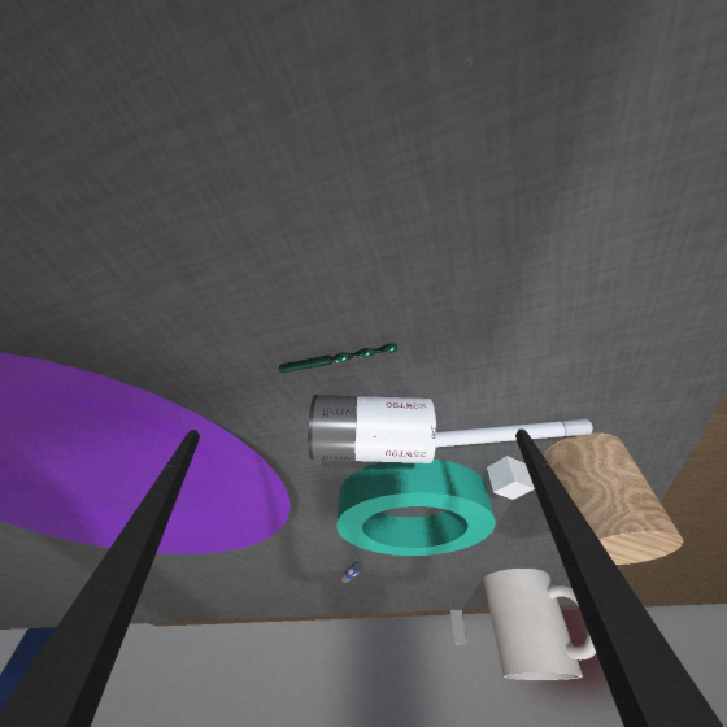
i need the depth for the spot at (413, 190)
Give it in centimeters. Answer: Roughly 11.2 cm.
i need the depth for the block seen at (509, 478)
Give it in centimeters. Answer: Roughly 21.2 cm.
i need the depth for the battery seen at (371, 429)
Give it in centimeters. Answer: Roughly 16.0 cm.
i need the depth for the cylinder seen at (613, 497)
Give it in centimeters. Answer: Roughly 17.4 cm.
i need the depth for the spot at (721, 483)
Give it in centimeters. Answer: Roughly 169.8 cm.
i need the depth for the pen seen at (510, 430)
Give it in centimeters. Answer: Roughly 19.3 cm.
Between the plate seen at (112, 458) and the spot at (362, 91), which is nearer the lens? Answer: The spot at (362, 91).
